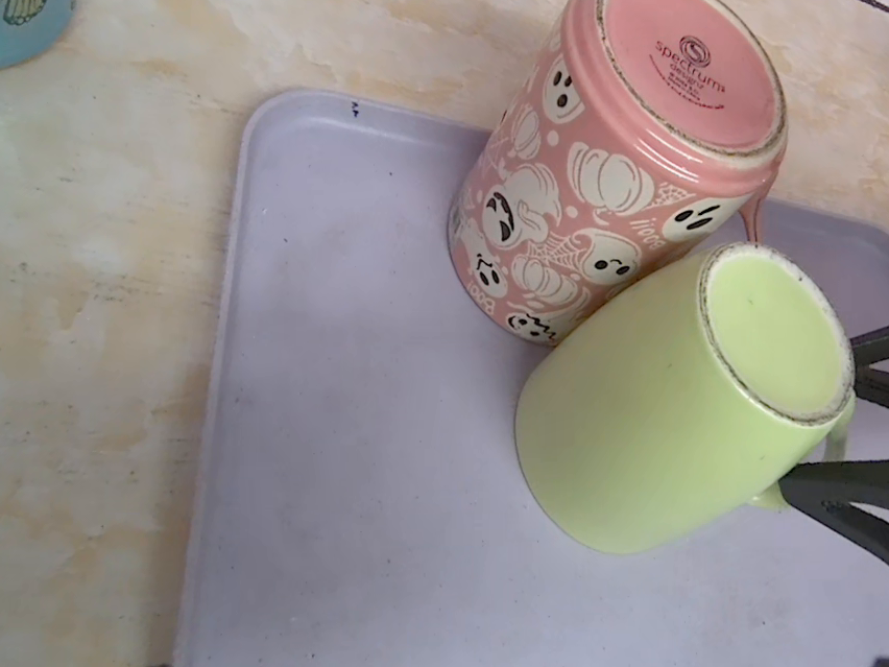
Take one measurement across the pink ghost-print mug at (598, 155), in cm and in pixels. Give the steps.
True size ≈ 7.9 cm
Edge pixels: (511, 105), (719, 225)
Size in pixels = √((719 - 511)² + (225 - 105)²) = 240 px
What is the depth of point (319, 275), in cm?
26.5
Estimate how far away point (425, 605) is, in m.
0.23
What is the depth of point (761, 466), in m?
0.21
